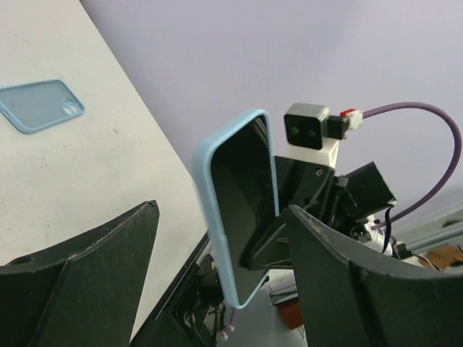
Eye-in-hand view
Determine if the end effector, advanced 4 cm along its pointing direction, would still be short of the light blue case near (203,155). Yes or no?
No

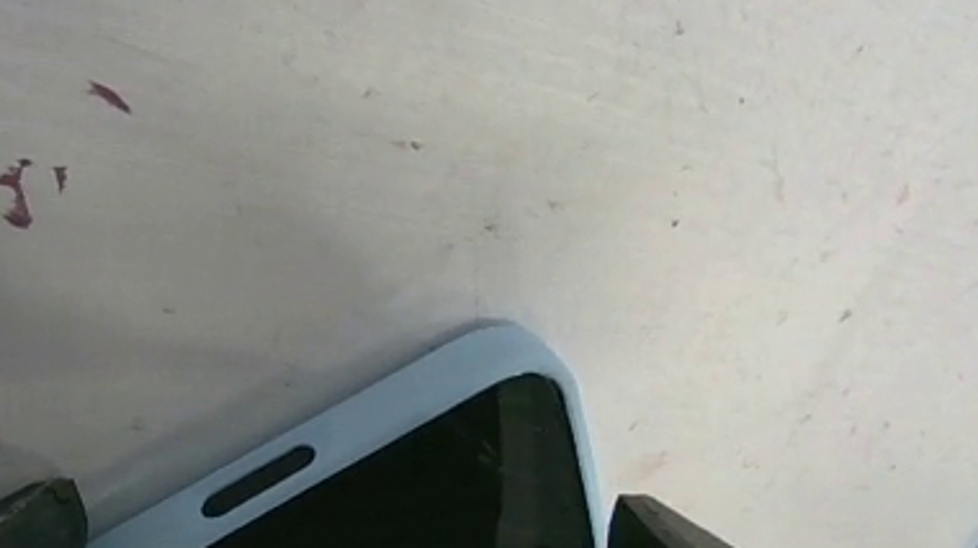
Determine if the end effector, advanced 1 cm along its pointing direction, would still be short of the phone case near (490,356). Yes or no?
Yes

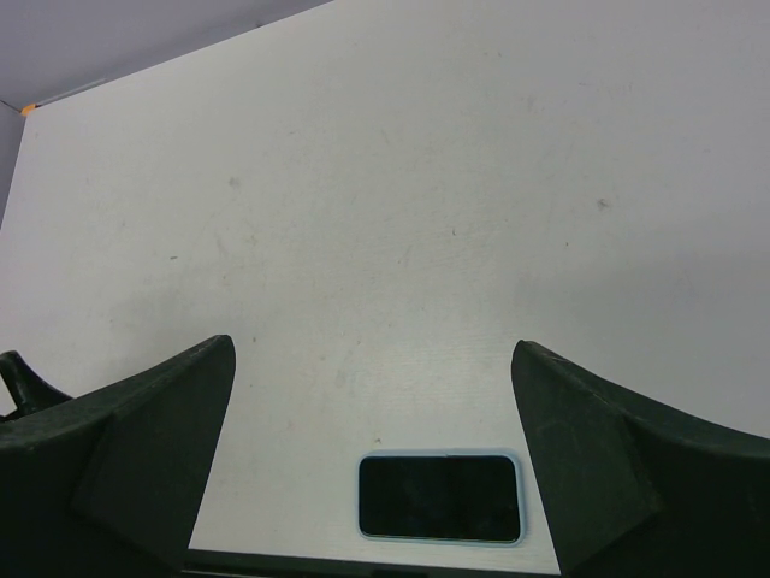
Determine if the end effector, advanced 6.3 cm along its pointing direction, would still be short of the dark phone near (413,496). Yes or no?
No

